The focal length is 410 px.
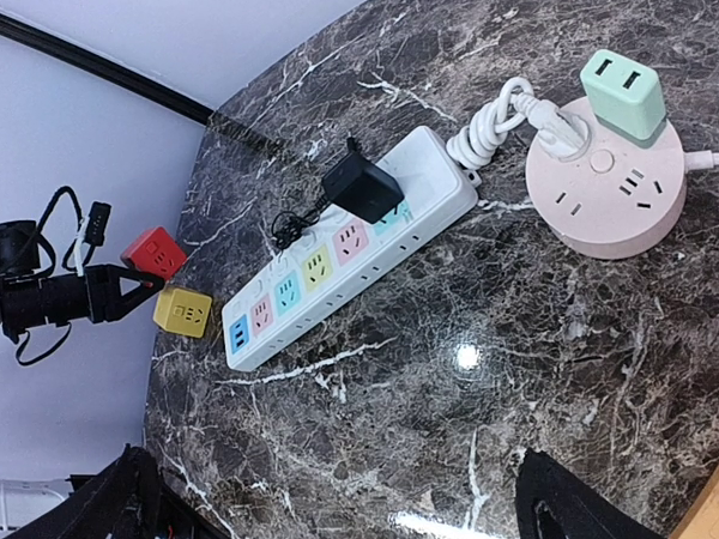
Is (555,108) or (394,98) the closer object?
(555,108)

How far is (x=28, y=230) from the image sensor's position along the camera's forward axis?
1.180 ft

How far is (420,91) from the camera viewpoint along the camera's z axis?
368 millimetres

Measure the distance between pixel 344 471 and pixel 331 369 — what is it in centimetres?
8.9

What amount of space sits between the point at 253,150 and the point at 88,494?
22.59 inches

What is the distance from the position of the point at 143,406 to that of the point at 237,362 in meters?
0.421

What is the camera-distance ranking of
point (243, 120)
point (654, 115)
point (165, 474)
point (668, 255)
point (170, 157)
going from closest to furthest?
point (654, 115) → point (668, 255) → point (165, 474) → point (243, 120) → point (170, 157)

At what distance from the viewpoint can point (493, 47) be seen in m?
0.318

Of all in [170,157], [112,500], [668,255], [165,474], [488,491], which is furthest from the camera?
[170,157]

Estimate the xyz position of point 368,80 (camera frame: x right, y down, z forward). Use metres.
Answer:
(0.011, -0.213, 0.431)

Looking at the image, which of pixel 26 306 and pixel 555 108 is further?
pixel 26 306

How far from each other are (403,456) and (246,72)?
70.8cm

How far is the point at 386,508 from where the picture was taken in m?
0.268

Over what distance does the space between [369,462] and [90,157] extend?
72.4 centimetres

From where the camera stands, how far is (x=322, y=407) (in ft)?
1.122

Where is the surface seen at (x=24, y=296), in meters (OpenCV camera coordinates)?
(-0.376, 0.029, 0.355)

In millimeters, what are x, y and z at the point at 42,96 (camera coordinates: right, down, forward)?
(-598, -333, 569)

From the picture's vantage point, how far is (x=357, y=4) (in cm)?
53.0

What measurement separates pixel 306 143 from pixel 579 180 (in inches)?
13.59

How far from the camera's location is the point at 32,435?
50.6cm

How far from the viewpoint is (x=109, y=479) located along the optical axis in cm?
7.0

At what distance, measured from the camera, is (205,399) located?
0.486 metres

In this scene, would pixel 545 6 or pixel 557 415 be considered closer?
pixel 557 415
